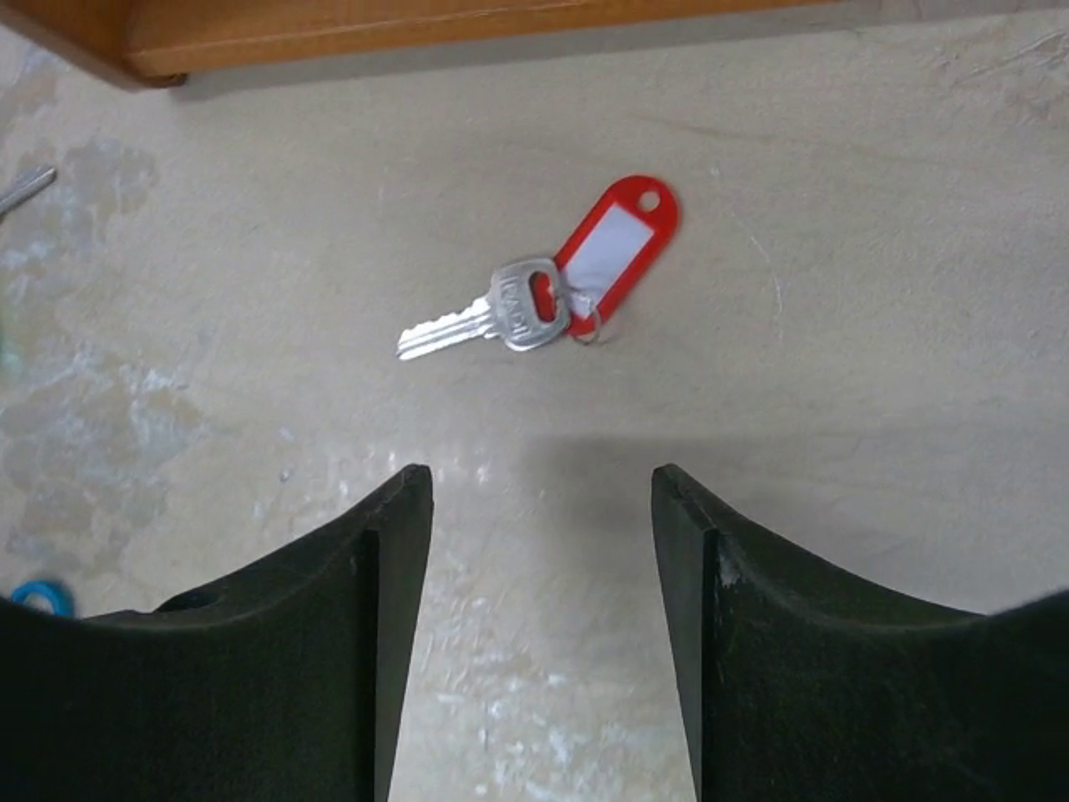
The red-tagged key at 628,226 is roughly 2.2 centimeters across.
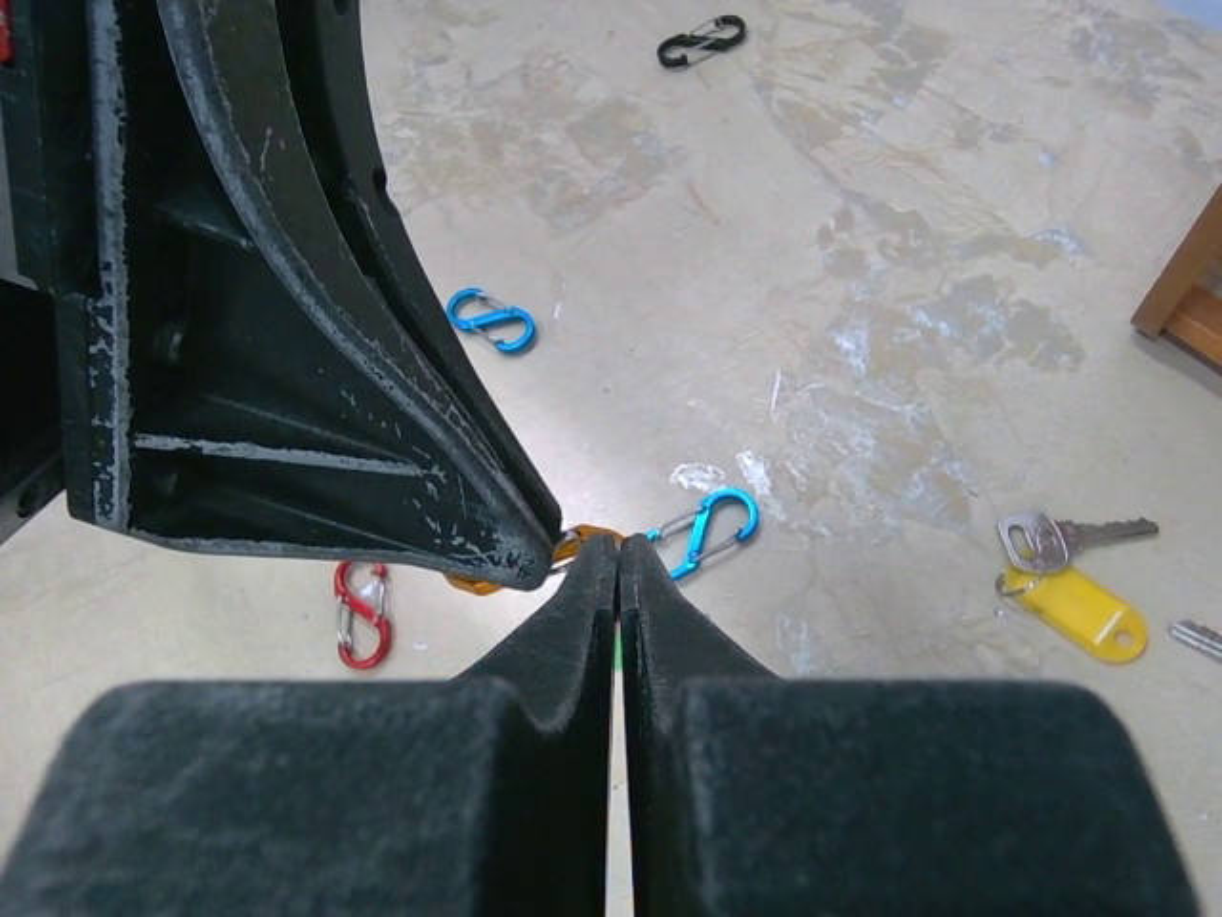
The yellow-tagged key at 1104,625 is roughly 2.1 centimeters across.
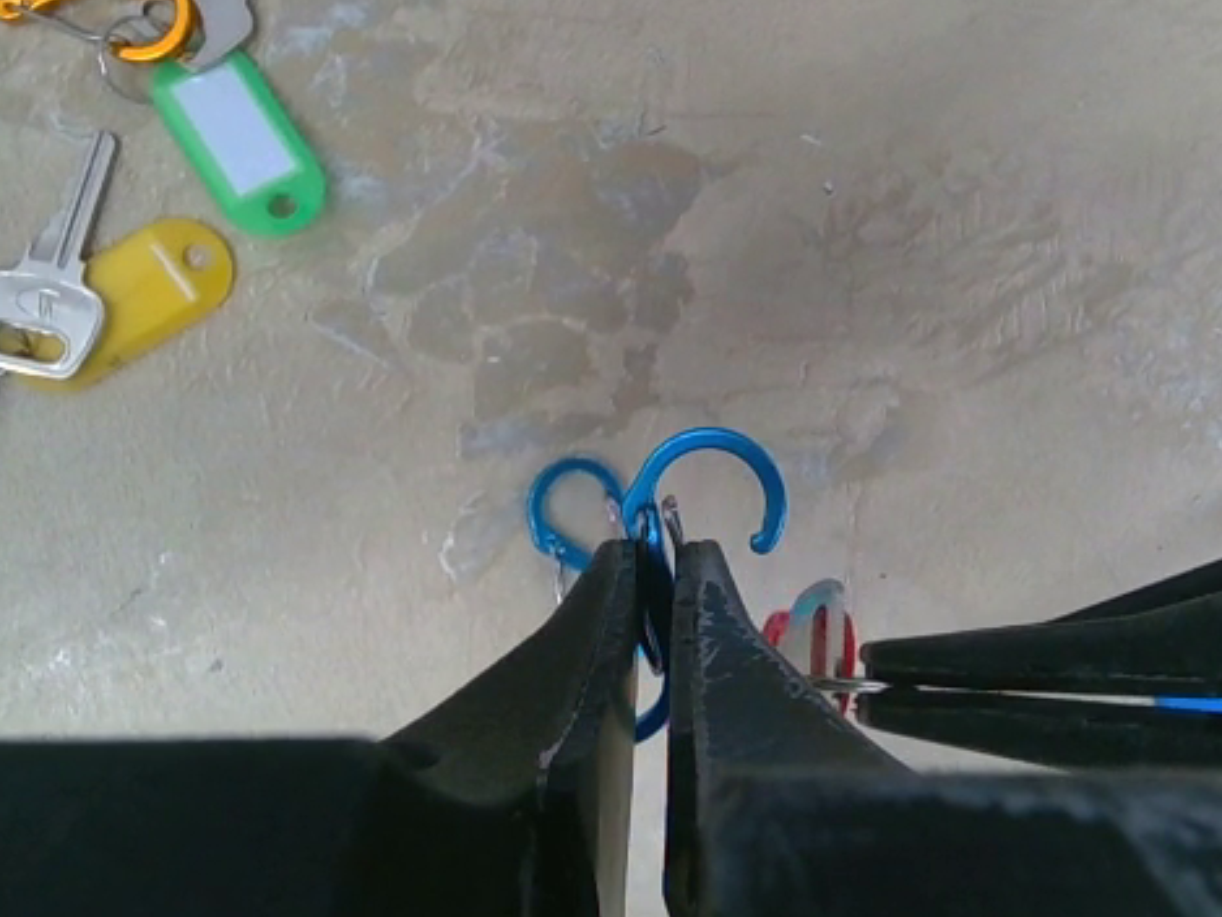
The green-tagged key at 233,131 is roughly 2.2 centimeters across.
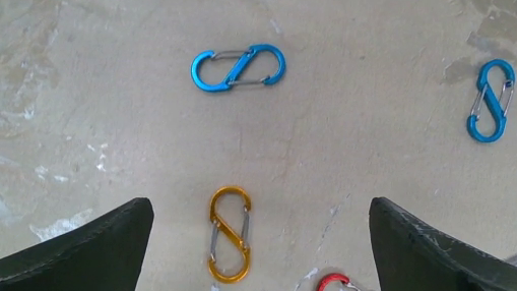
The orange S-shaped clip at 239,241 is roughly 1.9 centimeters across.
